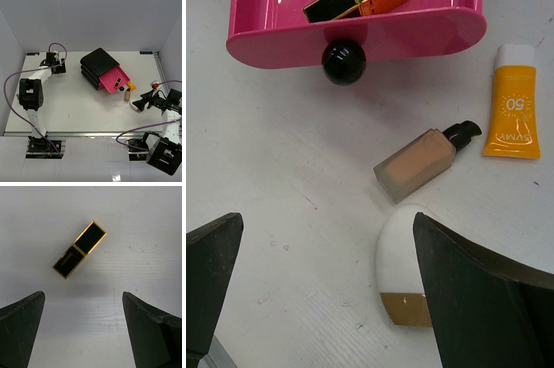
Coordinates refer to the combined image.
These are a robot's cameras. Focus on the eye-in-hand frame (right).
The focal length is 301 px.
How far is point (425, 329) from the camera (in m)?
0.242
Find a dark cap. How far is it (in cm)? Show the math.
Position in the image: (462, 135)
Edge pixels: (456, 124), (470, 141)
Size in pixels = sqrt((470 - 456)^2 + (141 - 124)^2) = 22 px
True size: about 2.0 cm
Depth = focal length * true size / size in pixels = 301 * 2.0 / 22 = 27.4 cm
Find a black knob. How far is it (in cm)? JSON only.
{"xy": [343, 61], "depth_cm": 19.4}
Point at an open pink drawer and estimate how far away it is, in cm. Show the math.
Position in the image: (354, 34)
Edge pixels: (226, 42), (477, 42)
Size in pixels = 477 - 226 = 251 px
True size: about 17.2 cm
Depth = focal length * true size / size in pixels = 301 * 17.2 / 251 = 20.6 cm
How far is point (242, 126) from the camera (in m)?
0.360
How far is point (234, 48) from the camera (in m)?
0.219
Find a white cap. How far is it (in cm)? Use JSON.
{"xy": [515, 55], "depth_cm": 28.5}
